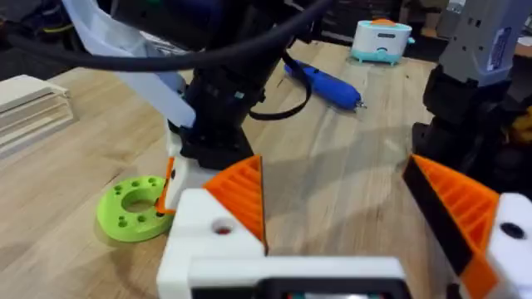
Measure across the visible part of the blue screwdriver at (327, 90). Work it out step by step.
True size ~ 4.4 cm
Edge pixels: (324, 98), (334, 77)
Apparent size = sqrt((334 - 324)**2 + (98 - 77)**2) = 23 px
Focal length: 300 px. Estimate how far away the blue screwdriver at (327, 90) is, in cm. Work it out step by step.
Depth = focal length * true size / apparent size = 300 * 4.4 / 23 = 57.4 cm
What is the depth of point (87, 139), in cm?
45.9
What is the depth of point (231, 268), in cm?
11.9
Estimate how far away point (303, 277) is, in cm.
11.2
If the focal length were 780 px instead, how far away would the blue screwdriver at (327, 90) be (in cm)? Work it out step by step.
Depth = focal length * true size / apparent size = 780 * 4.4 / 23 = 149.2 cm
